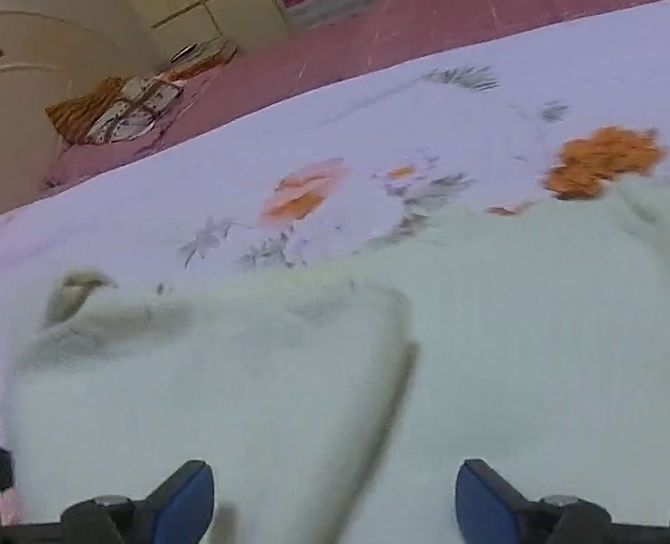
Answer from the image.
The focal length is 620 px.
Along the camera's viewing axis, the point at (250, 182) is 40.3 centimeters out.
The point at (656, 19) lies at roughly 35.9 centimeters from the camera.
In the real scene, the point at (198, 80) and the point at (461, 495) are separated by 216.1 centimeters, point to point.
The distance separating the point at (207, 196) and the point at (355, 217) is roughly 14.0 centimeters.
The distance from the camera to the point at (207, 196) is 41.4 centimeters.
